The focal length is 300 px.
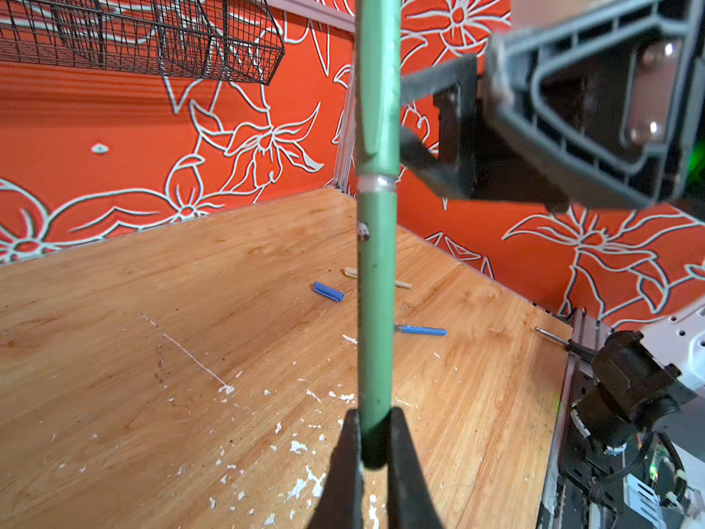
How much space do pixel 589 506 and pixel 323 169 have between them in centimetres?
86.5

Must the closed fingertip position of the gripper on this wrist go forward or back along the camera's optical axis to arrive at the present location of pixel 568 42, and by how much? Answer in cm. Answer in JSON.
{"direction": "back", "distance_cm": 2.2}

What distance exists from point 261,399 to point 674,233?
74.7 cm

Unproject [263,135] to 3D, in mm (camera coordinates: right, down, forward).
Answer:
(-205, -283, 702)

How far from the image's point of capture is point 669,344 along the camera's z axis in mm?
311

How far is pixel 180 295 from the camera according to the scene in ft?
1.560

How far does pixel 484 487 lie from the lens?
0.334m

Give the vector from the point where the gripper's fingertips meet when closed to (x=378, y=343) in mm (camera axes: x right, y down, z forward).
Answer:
(1, -26, -8)

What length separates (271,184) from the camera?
0.785 meters

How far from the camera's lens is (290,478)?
31.4cm

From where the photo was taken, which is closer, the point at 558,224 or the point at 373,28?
the point at 373,28

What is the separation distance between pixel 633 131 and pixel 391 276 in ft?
0.307

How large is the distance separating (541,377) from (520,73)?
529mm

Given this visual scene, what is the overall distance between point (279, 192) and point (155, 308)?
0.450 m

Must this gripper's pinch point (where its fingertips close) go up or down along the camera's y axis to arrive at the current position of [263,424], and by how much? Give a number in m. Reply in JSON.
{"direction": "down", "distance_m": 0.121}

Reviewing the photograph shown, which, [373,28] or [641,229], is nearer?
[373,28]

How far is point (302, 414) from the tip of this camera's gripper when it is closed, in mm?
303

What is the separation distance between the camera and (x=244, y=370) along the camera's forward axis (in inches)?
15.69

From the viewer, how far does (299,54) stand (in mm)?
672

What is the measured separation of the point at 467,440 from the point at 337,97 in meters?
0.800

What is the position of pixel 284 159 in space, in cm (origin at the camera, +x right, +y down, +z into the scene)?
(-17.4, -25.6, 78.2)

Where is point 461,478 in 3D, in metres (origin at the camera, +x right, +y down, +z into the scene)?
(0.126, 0.228, 0.338)

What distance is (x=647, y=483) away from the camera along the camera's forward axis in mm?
371

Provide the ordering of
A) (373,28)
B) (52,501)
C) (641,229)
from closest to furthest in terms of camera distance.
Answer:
(373,28) < (52,501) < (641,229)

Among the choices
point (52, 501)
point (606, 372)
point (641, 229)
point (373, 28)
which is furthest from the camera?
point (641, 229)

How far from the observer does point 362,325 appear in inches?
3.46

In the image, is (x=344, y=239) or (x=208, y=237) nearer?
(x=208, y=237)
